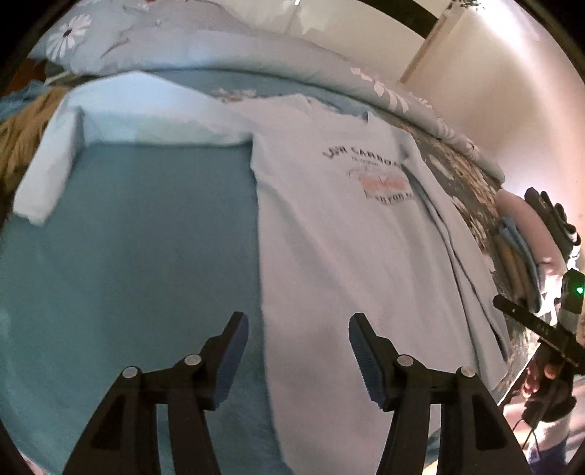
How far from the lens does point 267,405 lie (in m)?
0.112

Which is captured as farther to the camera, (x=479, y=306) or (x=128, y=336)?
(x=479, y=306)

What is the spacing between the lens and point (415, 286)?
18.7 cm

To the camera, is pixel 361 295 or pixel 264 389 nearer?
pixel 264 389

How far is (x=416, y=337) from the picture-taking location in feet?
0.527

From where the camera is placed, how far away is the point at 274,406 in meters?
0.108

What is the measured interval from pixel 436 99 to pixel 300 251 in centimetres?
334.6

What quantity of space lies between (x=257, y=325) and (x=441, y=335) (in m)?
0.172

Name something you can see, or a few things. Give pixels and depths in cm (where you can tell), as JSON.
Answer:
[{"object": "pale blue T-shirt", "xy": [340, 227], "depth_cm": 19.4}, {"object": "light blue daisy-print duvet", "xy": [205, 40]}, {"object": "teal sheet", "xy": [139, 249], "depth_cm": 13.5}]

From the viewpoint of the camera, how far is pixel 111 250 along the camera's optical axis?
0.411 feet

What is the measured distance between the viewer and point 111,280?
0.381ft

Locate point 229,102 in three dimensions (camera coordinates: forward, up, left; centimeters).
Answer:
(28.8, 24.3, 10.7)

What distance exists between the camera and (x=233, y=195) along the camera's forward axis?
18.5 cm

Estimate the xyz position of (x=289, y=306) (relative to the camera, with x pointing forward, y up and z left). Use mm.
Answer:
(145, -35, 4)

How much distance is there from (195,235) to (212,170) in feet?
0.252

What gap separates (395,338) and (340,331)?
51mm

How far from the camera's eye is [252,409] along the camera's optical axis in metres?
0.108

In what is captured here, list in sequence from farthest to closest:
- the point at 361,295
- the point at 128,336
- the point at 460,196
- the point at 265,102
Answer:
the point at 460,196 → the point at 265,102 → the point at 361,295 → the point at 128,336
